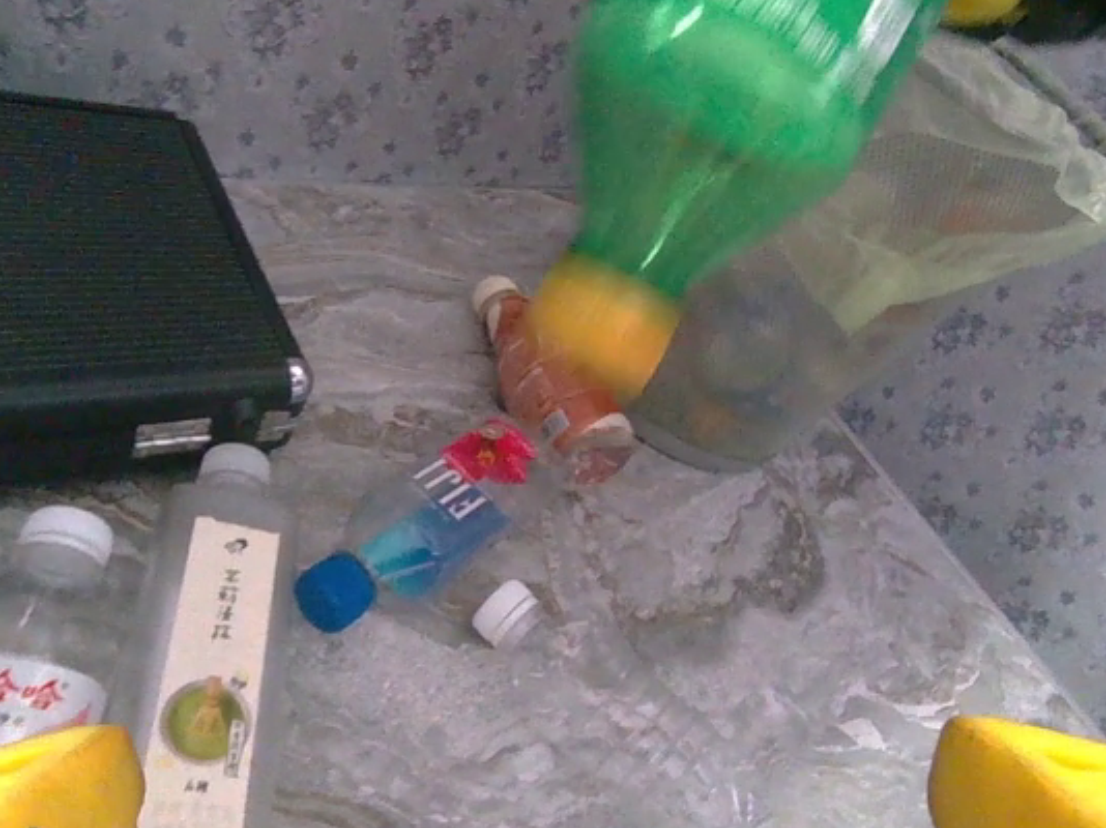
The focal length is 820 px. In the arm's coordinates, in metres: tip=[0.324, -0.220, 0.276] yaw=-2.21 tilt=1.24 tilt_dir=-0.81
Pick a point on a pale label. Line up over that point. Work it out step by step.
Pale label: pixel (222, 690)
Spot straight below the gripper: below the picture
Gap right in the picture ≈ -0.022 m
Gap up in the picture ≈ 0.097 m
Picture right, in the arm's axes = (cos(yaw), sin(yaw)) = (cos(-2.21), sin(-2.21)) = (-0.597, -0.803)
Picture up, in the arm's axes = (-sin(yaw), cos(yaw)) = (0.803, -0.597)
Move = gap right × picture right + gap up × picture up = -0.022 × (-0.597, -0.803) + 0.097 × (0.803, -0.597) = (0.091, -0.040) m
Goal = tip + move = (0.324, -0.220) + (0.091, -0.040) = (0.415, -0.260) m
Distance to move = √(0.091² + (-0.040)²) = 0.099 m
Already lined up (within 0.02 m)? 0.099 ≥ 0.02, so no
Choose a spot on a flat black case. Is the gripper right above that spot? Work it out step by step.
Flat black case: pixel (36, 276)
Spot straight below the gripper: below the picture
Gap right in the picture ≈ -0.143 m
Gap up in the picture ≈ 0.254 m
Picture right, in the arm's axes = (cos(yaw), sin(yaw)) = (cos(-2.21), sin(-2.21)) = (-0.597, -0.803)
Picture up, in the arm's axes = (-sin(yaw), cos(yaw)) = (0.803, -0.597)
Move = gap right × picture right + gap up × picture up = -0.143 × (-0.597, -0.803) + 0.254 × (0.803, -0.597) = (0.289, -0.037) m
Goal = tip + move = (0.324, -0.220) + (0.289, -0.037) = (0.613, -0.257) m
Distance to move = √(0.289² + (-0.037)²) = 0.291 m
Lined up (within 0.02 m)? 0.291 ≥ 0.02, so no
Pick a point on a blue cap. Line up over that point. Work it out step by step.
Blue cap: pixel (336, 593)
Spot straight below the gripper: below the picture
Gap right in the picture ≈ 0.014 m
Gap up in the picture ≈ 0.157 m
Picture right, in the arm's axes = (cos(yaw), sin(yaw)) = (cos(-2.21), sin(-2.21)) = (-0.597, -0.803)
Picture up, in the arm's axes = (-sin(yaw), cos(yaw)) = (0.803, -0.597)
Move = gap right × picture right + gap up × picture up = 0.014 × (-0.597, -0.803) + 0.157 × (0.803, -0.597) = (0.118, -0.105) m
Goal = tip + move = (0.324, -0.220) + (0.118, -0.105) = (0.442, -0.325) m
Distance to move = √(0.118² + (-0.105)²) = 0.158 m
Already lined up (within 0.02 m)? 0.158 ≥ 0.02, so no
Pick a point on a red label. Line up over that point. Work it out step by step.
Red label: pixel (3, 679)
Spot straight below the gripper: below the picture
Gap right in the picture ≈ -0.086 m
Gap up in the picture ≈ 0.083 m
Picture right, in the arm's axes = (cos(yaw), sin(yaw)) = (cos(-2.21), sin(-2.21)) = (-0.597, -0.803)
Picture up, in the arm's axes = (-sin(yaw), cos(yaw)) = (0.803, -0.597)
Move = gap right × picture right + gap up × picture up = -0.086 × (-0.597, -0.803) + 0.083 × (0.803, -0.597) = (0.118, 0.020) m
Goal = tip + move = (0.324, -0.220) + (0.118, 0.020) = (0.442, -0.200) m
Distance to move = √(0.118² + 0.020²) = 0.120 m
Already lined up (within 0.02 m)? 0.120 ≥ 0.02, so no
